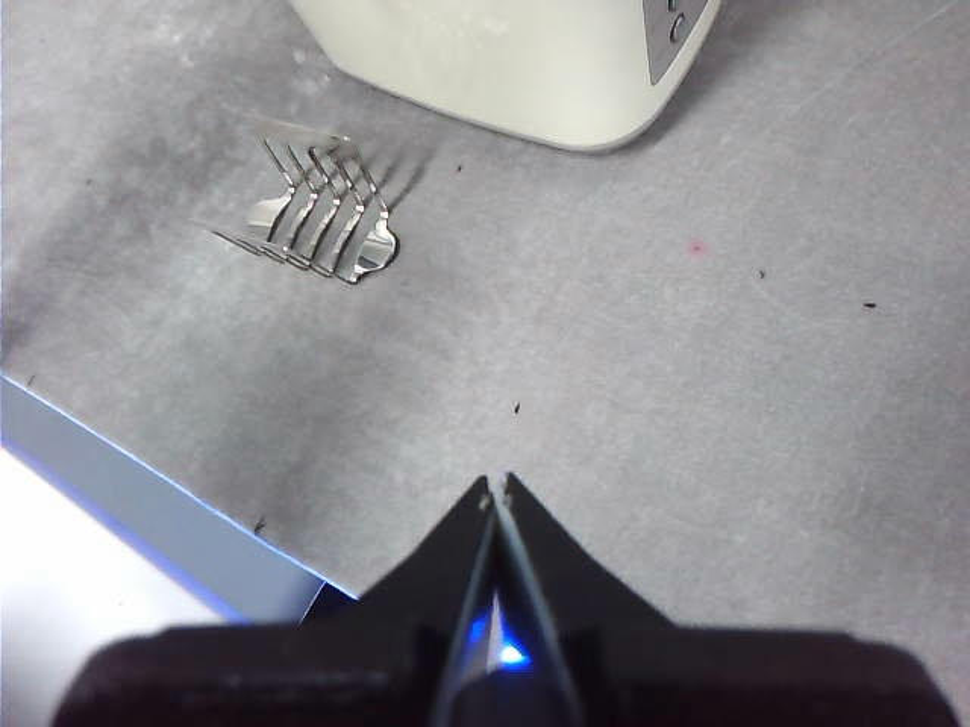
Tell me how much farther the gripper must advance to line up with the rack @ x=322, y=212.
14.1 in
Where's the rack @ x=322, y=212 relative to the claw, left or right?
Left
